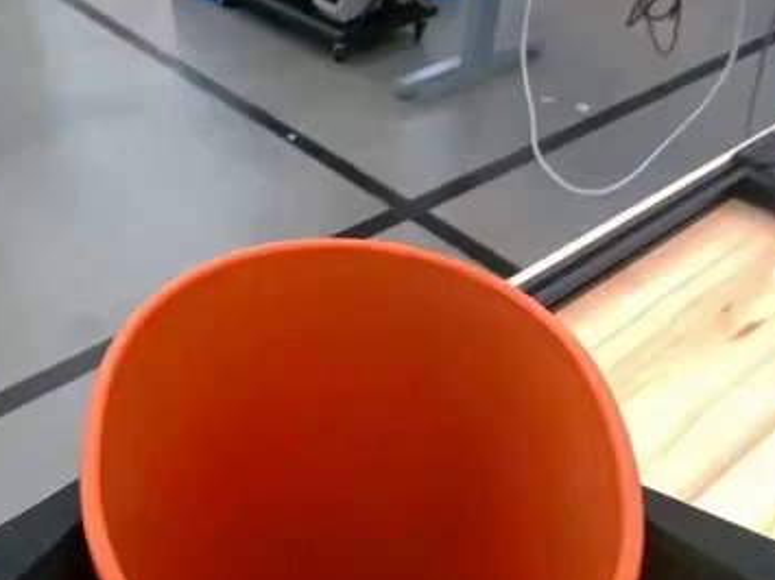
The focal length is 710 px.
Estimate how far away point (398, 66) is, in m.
2.67
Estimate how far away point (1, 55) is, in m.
2.82
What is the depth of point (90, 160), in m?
2.23
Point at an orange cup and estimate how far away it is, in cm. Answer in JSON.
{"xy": [359, 480], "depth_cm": 14.9}
